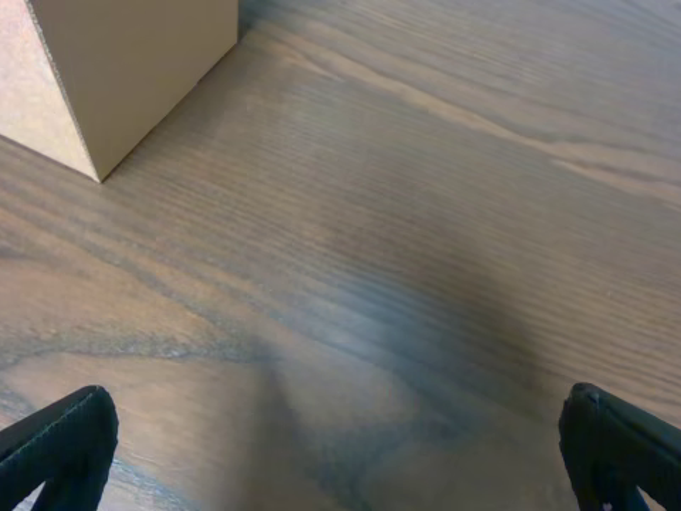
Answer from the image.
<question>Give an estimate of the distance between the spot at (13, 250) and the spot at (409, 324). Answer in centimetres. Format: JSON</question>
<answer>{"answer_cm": 17.8}</answer>
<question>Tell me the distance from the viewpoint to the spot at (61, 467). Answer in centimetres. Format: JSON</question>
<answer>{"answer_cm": 8.2}</answer>
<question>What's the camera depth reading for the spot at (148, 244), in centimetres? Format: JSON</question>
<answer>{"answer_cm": 21.0}</answer>
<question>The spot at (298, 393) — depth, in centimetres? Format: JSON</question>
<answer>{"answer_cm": 18.9}</answer>
